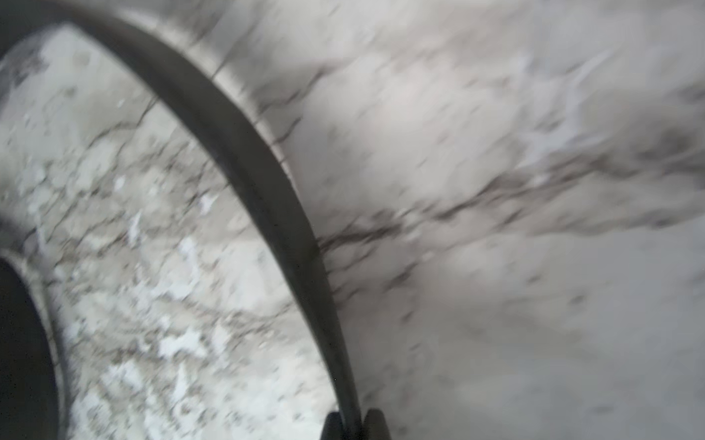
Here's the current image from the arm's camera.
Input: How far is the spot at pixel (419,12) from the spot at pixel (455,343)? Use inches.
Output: Looks like 3.4 in.
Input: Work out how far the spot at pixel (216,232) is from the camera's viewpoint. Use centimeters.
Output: Approximately 12.6 cm.
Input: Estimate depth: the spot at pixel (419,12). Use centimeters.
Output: About 9.6 cm.
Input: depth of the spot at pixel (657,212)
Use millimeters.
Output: Close to 77 mm.
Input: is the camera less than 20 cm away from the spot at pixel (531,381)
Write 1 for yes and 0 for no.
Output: 1
